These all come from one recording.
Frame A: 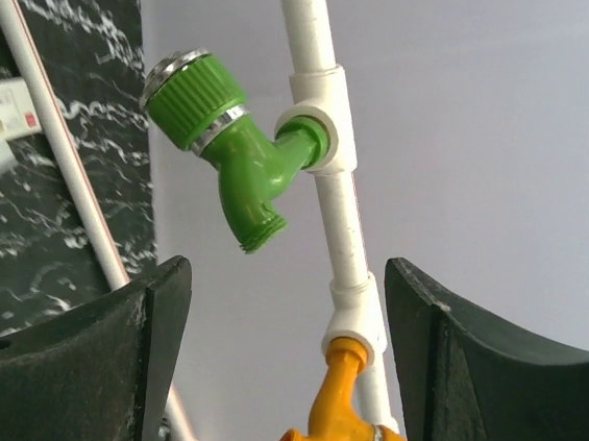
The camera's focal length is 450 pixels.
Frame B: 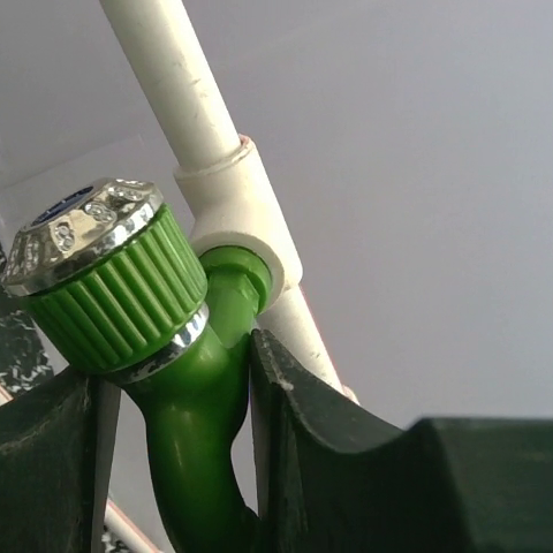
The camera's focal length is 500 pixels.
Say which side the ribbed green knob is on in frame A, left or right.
Left

